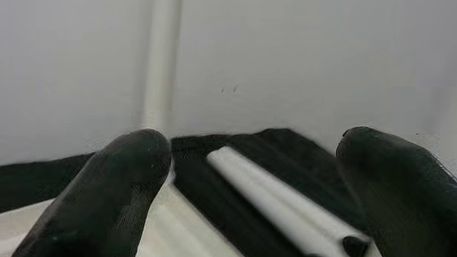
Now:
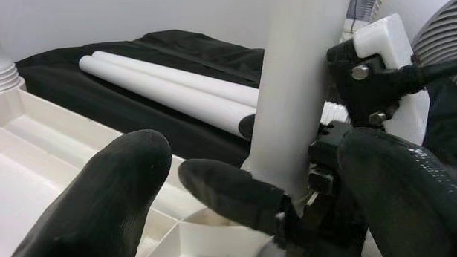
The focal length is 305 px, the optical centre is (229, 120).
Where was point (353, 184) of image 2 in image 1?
on the gripper
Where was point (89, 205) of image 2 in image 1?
on the gripper
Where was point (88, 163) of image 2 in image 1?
on the gripper
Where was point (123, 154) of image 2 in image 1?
on the gripper
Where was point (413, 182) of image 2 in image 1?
on the gripper
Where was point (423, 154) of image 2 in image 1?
on the gripper
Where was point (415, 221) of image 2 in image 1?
on the gripper
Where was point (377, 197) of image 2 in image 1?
on the gripper
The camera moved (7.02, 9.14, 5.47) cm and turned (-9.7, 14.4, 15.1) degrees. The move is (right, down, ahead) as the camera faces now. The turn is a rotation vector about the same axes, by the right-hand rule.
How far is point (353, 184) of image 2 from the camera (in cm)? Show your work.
In image 1: it moves with the camera, so can't triangulate
Depth ~ 9.0 cm
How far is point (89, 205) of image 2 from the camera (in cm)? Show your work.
In image 1: it moves with the camera, so can't triangulate
Depth ~ 6.0 cm
